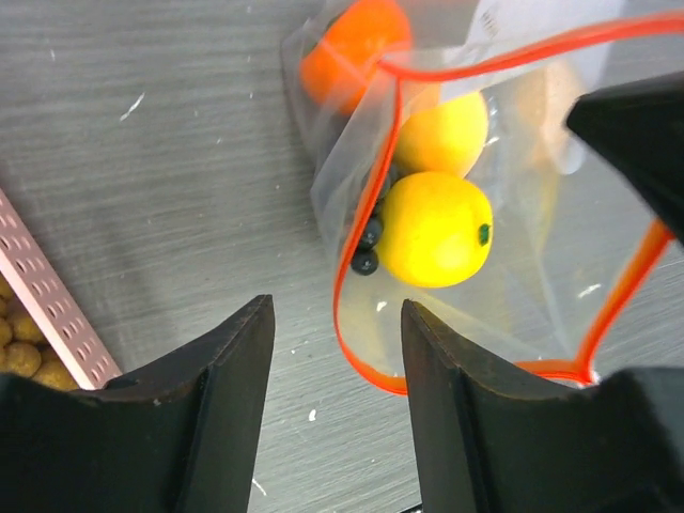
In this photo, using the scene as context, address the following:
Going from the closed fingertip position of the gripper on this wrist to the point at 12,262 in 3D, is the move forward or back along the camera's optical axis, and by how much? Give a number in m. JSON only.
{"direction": "forward", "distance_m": 0.070}

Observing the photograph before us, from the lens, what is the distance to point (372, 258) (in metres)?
0.255

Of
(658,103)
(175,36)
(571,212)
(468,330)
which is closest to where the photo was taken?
(658,103)

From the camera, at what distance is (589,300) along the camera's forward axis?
1.422 feet

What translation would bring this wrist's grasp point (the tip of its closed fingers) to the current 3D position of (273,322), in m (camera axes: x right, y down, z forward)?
(-0.022, 0.006, -0.001)

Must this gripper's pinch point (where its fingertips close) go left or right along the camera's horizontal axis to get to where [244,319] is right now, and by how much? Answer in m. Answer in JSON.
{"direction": "left", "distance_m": 0.025}

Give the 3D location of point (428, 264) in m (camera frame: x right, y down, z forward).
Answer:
(0.053, 0.004, 0.261)

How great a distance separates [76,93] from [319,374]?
0.270m

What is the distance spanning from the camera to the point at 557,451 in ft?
0.158

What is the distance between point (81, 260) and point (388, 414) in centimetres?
27.1

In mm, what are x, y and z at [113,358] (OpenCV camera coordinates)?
(-163, 71, 296)

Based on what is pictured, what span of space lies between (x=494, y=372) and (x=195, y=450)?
0.185 feet

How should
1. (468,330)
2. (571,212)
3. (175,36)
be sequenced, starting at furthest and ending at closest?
(571,212)
(468,330)
(175,36)

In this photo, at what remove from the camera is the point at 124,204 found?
0.293 meters

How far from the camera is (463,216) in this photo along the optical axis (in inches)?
10.25

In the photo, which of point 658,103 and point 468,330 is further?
point 468,330

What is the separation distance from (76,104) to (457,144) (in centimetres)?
26.1

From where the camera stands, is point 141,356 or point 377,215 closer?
point 377,215

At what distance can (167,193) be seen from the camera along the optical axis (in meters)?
0.301

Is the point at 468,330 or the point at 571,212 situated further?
the point at 571,212

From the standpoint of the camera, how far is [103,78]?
0.284 meters

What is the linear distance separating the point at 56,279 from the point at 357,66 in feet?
0.783

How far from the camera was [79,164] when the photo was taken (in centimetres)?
28.3

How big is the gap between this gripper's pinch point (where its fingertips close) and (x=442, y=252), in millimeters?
128

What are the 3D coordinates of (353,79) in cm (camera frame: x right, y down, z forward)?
(0.7, -11.5, 26.9)

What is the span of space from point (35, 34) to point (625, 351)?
0.597 metres

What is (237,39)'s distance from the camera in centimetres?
31.0
